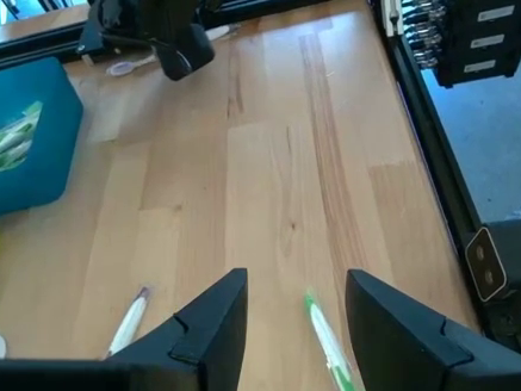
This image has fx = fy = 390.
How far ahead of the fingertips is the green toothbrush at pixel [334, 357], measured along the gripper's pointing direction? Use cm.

13.1 centimetres.

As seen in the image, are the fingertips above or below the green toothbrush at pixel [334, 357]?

Above.

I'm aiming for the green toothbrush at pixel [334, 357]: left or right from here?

Right.

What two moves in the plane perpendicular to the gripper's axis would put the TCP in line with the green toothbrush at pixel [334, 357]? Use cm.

Right 4.3 centimetres; down 13.4 centimetres.

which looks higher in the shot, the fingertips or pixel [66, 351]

The fingertips.

